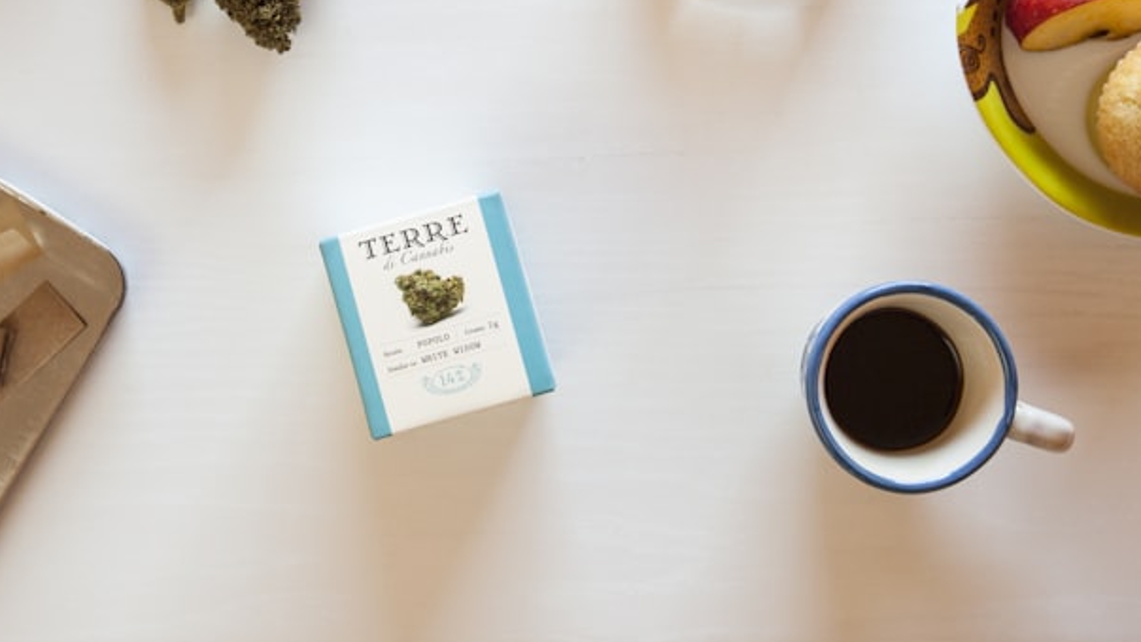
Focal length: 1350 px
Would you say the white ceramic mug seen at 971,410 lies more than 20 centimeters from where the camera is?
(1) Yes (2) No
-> 1
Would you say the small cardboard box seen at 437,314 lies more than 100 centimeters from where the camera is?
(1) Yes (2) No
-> 2
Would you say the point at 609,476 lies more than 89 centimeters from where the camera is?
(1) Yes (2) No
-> 2
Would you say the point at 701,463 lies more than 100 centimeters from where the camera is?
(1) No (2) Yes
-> 1
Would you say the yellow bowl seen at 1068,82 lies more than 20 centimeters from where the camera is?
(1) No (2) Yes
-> 2
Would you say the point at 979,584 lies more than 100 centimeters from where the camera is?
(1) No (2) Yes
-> 1
